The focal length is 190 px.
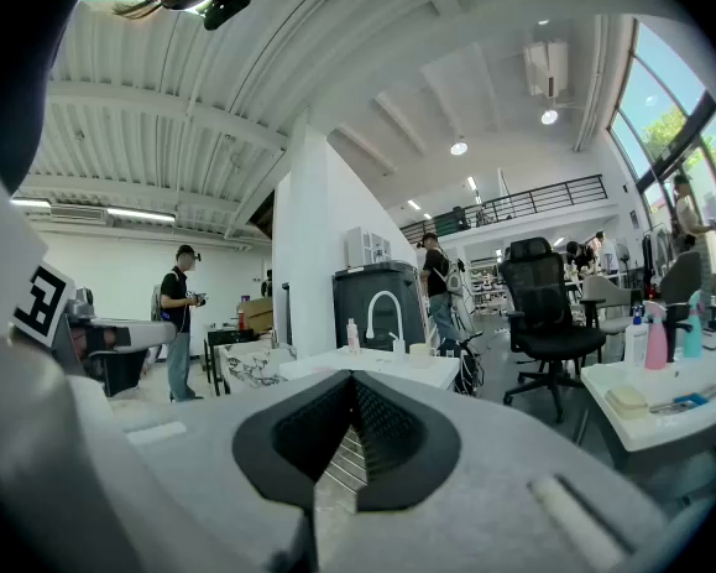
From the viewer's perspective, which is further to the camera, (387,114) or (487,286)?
(487,286)

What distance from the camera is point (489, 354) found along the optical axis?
2.04 metres

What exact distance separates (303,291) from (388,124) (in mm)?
5939

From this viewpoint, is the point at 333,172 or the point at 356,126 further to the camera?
the point at 356,126

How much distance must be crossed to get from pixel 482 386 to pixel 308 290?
1651mm

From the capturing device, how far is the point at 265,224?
3.16 m

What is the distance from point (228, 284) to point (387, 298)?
389.9 cm

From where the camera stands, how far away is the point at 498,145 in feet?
13.00

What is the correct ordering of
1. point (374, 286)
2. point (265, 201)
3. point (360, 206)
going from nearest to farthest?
point (374, 286) → point (265, 201) → point (360, 206)

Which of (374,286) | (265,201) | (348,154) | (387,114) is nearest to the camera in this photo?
(374,286)

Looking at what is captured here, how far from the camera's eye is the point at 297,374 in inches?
29.99

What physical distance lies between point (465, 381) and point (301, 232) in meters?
1.58

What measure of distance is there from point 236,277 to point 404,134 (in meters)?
6.26

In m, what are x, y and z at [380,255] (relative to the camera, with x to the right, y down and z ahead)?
(0.356, -0.494, 2.946)

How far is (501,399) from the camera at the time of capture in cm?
107.9

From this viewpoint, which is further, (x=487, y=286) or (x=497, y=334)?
(x=487, y=286)

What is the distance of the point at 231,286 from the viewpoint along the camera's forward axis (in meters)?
3.67

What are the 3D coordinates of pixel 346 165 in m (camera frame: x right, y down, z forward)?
(-0.201, -2.218, 3.050)

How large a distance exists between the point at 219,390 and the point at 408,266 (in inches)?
83.79

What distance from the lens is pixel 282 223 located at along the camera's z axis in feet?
6.79

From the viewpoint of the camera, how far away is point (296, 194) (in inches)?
51.18

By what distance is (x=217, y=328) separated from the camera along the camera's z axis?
1.76 m

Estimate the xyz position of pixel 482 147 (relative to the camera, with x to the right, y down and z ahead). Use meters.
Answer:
(3.842, -4.209, 4.279)
